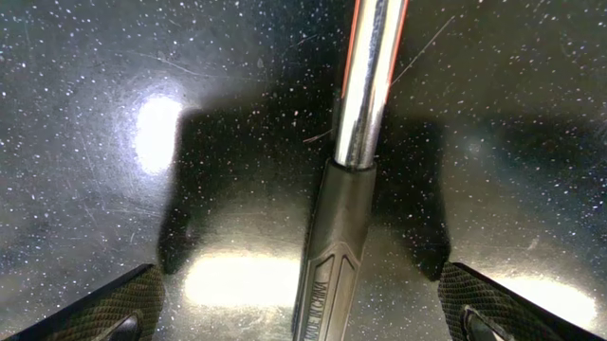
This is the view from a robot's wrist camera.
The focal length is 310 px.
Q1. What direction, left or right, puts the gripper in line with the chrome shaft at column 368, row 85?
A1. right

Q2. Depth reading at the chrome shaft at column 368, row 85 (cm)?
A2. 6.9 centimeters

